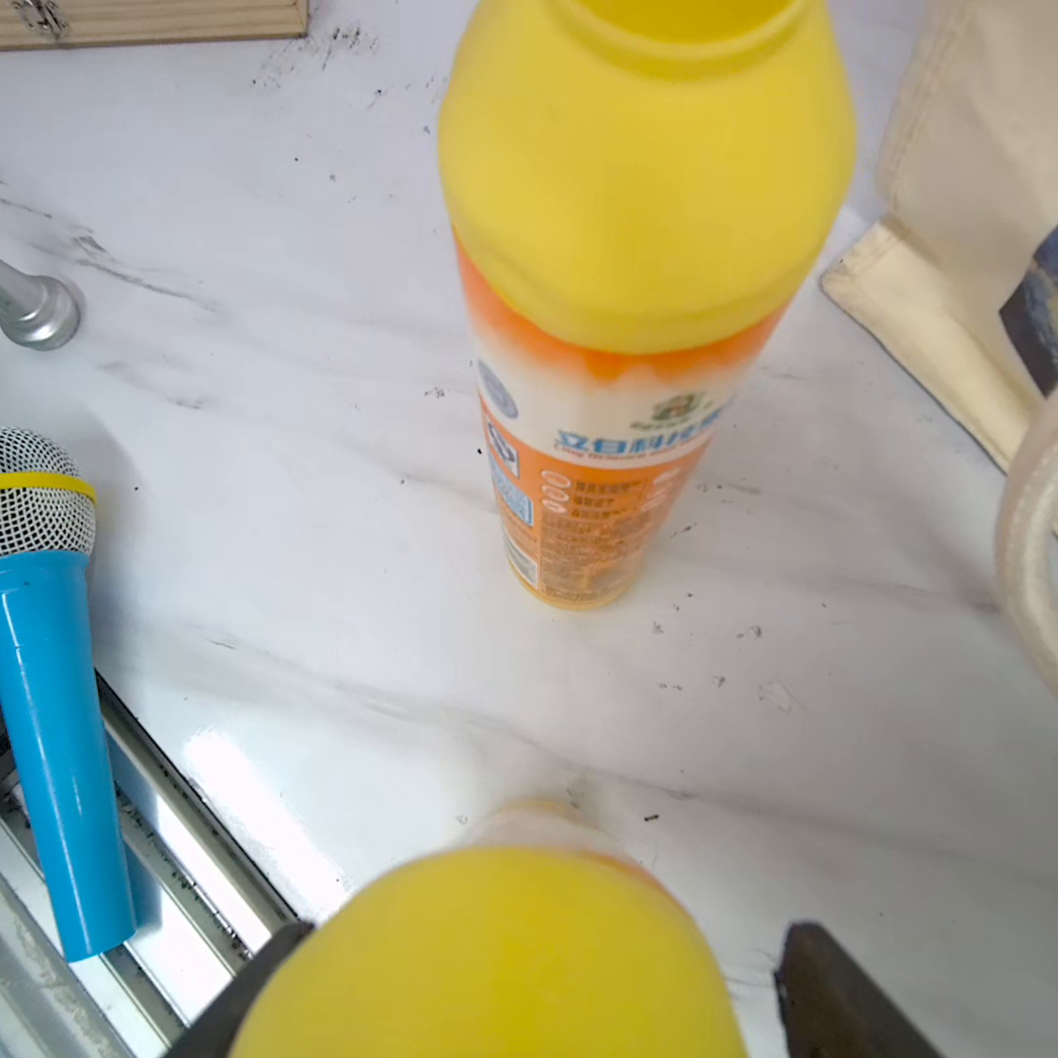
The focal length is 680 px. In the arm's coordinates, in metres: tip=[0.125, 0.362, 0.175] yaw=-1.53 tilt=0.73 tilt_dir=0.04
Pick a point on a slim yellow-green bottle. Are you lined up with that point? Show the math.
Slim yellow-green bottle: pixel (647, 128)
Going straight down, the gripper lands at: (553, 852)
Error right in the image ≈ 0.009 m
Error up in the image ≈ 0.085 m
Image right, in the arm's axes = (cos(yaw), sin(yaw)) = (cos(-1.53), sin(-1.53)) = (0.041, -0.999)
Image up, in the arm's axes = (-sin(yaw), cos(yaw)) = (0.999, 0.041)
Move = error right × image right + error up × image up = 0.009 × (0.041, -0.999) + 0.085 × (0.999, 0.041) = (0.085, -0.006) m
Goal = tip + move = (0.125, 0.362) + (0.085, -0.006) = (0.210, 0.356) m
Length of the move = √(0.085² + (-0.006)²) = 0.085 m
Lined up (within 0.02 m)? 0.085 ≥ 0.02, so no
